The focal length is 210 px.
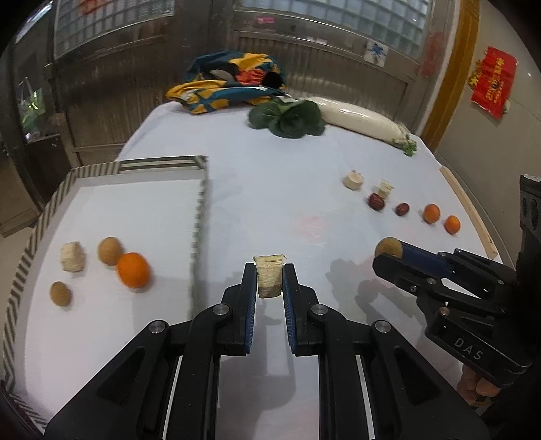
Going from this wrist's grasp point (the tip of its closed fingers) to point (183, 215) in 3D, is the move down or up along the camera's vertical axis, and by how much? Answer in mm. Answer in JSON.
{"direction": "up", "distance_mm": 41}

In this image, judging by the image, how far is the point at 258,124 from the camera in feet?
1.267

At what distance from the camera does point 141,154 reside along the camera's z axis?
29.7cm

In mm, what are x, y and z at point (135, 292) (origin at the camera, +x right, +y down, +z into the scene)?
(-121, 65, 154)

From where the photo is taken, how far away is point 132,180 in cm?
24.2

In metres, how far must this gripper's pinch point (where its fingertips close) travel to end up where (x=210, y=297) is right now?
0.070

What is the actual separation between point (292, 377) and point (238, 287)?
0.102 metres

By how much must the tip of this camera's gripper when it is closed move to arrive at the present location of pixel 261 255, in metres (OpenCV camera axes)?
(-0.006, -0.001, 0.074)

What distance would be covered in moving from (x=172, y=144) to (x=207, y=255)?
0.241 m

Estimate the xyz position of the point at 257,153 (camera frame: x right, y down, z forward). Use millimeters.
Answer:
(-18, -111, 329)

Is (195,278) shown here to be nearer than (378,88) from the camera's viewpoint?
Yes

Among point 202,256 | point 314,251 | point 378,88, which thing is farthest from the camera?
point 378,88

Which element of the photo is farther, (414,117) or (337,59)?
(414,117)

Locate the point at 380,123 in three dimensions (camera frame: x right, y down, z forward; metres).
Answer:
(0.288, -0.250, 0.435)

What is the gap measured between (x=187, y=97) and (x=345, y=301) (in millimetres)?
503

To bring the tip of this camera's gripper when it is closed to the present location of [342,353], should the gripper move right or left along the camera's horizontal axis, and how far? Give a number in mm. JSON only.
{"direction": "right", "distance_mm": 25}

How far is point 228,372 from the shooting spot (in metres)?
0.127

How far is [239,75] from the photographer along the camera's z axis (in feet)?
1.536

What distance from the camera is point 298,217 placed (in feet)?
0.806

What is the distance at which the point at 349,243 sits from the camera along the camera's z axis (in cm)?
22.9

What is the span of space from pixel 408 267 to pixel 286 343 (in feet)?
0.363

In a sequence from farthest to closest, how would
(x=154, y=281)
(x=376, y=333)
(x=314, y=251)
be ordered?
(x=314, y=251), (x=154, y=281), (x=376, y=333)

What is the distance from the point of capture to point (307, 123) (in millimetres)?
411

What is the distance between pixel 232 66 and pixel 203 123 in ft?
0.736

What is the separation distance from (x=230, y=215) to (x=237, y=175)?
0.075m

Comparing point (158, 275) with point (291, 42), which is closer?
point (158, 275)

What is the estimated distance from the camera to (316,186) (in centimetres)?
29.0
